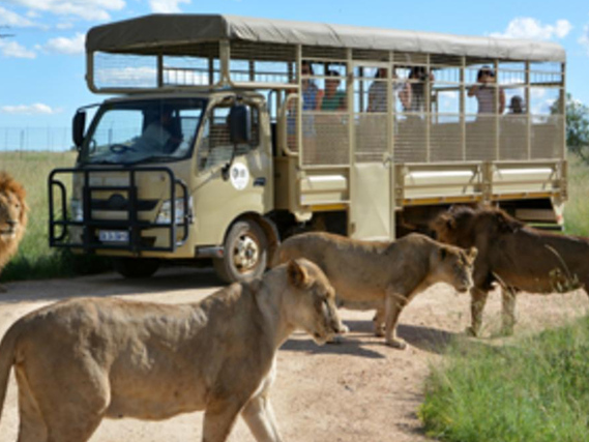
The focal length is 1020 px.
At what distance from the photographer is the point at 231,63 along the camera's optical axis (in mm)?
13517

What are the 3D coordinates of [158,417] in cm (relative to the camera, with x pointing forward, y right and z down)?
(506, -67, 98)

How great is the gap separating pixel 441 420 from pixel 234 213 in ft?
20.2

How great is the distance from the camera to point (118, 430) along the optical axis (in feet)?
21.9

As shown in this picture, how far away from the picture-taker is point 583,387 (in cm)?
753

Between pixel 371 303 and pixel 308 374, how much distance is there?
1.64 metres

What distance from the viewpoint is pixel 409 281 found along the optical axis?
965cm

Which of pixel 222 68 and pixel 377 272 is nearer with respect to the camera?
pixel 377 272

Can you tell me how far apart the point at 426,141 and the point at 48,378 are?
11105 millimetres

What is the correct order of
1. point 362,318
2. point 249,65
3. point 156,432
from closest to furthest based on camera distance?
point 156,432
point 362,318
point 249,65

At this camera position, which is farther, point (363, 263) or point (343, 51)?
point (343, 51)

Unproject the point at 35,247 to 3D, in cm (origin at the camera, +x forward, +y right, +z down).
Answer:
(1456, -372, 39)

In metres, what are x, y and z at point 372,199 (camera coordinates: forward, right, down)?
(14.23, 1.08, -0.30)

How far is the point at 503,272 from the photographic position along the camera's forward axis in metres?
10.3

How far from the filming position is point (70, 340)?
4.69m

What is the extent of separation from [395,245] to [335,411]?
2784 millimetres

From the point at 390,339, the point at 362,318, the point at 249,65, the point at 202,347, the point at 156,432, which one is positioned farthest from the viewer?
the point at 249,65

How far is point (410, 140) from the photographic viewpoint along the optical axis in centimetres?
1497

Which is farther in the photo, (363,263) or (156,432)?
(363,263)

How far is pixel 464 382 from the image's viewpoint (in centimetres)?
739

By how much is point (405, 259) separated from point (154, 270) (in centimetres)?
539

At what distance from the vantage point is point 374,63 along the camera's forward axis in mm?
14112

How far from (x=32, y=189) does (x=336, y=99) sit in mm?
11103
